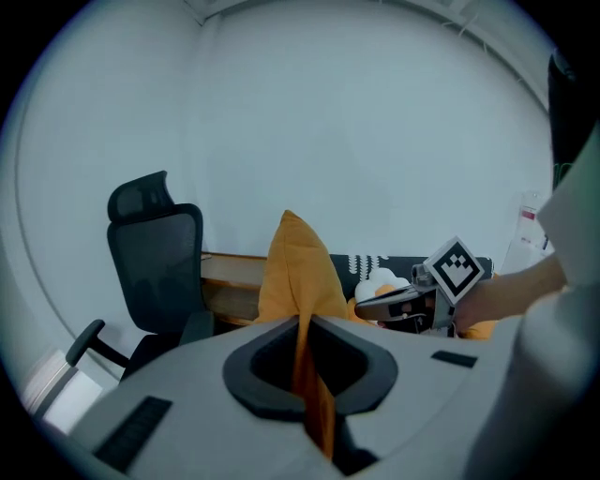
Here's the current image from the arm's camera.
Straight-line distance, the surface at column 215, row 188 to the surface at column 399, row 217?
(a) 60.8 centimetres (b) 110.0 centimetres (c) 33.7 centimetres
(b)
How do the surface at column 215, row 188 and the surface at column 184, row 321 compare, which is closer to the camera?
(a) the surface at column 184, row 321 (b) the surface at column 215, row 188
(a)
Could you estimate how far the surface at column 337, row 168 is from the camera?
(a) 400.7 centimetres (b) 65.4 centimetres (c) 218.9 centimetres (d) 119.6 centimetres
(b)
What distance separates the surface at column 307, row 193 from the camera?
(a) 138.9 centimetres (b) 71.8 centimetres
(b)
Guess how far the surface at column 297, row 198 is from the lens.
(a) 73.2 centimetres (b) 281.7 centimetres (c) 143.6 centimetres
(a)
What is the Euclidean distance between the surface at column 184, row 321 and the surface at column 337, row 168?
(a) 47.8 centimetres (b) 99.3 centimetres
(b)
